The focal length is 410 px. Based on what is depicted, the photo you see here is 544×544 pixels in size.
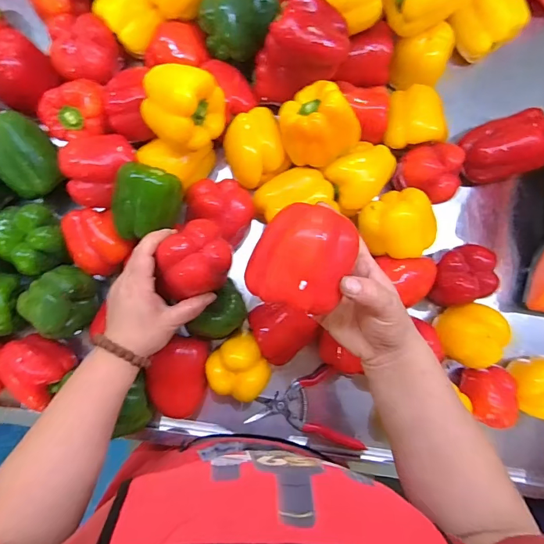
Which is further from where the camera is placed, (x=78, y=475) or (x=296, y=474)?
(x=78, y=475)

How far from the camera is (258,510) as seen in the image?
0.892 feet

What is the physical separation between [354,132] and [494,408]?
0.389m

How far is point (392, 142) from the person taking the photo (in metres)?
0.556

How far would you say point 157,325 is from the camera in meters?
0.425

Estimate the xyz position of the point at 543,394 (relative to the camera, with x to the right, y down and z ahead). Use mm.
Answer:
(344, 155, 517)

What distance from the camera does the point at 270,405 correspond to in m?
0.559

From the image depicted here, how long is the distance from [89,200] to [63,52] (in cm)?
18.7

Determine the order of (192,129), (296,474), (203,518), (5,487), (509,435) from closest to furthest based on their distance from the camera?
(203,518) → (296,474) → (5,487) → (192,129) → (509,435)

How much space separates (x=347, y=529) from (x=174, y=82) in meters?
0.431

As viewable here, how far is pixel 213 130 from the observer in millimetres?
488

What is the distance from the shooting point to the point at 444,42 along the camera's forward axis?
52.0cm

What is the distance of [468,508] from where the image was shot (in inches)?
13.80

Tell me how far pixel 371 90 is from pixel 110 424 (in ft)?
1.657

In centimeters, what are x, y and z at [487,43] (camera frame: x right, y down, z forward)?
(29.7, -31.5, 56.3)

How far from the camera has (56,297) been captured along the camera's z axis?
1.555 ft

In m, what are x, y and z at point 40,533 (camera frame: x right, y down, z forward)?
(-0.195, 0.220, 0.343)

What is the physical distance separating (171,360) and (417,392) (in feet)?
0.930

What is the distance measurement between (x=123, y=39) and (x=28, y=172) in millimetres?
208

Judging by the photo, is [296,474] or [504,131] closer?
[296,474]

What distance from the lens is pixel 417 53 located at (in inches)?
20.54

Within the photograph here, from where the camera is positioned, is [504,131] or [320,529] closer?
[320,529]

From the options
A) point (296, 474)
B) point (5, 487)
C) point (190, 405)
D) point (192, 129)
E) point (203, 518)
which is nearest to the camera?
point (203, 518)
